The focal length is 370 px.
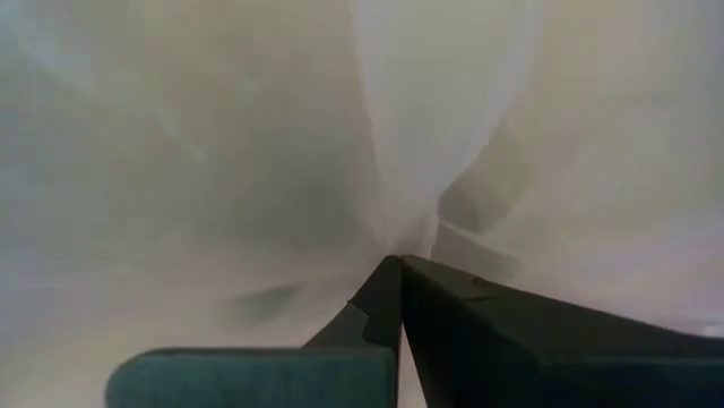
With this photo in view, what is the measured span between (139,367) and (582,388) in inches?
1.70

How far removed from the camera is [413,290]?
0.263 ft

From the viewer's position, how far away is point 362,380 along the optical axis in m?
0.035

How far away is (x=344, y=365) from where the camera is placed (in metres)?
0.036

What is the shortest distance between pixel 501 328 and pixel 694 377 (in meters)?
0.019

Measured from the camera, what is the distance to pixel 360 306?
73 mm

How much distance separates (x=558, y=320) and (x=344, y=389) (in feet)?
0.106

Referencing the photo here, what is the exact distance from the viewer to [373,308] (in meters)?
0.071

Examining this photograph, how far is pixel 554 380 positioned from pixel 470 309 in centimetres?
2.7

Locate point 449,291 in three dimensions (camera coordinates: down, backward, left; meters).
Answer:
(0.016, -0.067, -0.016)

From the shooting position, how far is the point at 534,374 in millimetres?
33

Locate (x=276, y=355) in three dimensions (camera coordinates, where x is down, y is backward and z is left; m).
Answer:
(0.015, -0.036, 0.009)

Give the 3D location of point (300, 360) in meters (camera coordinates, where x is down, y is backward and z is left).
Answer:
(0.015, -0.036, 0.006)

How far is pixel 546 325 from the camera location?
48 mm

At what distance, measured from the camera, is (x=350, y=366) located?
36 millimetres

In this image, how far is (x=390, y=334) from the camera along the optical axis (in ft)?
0.203
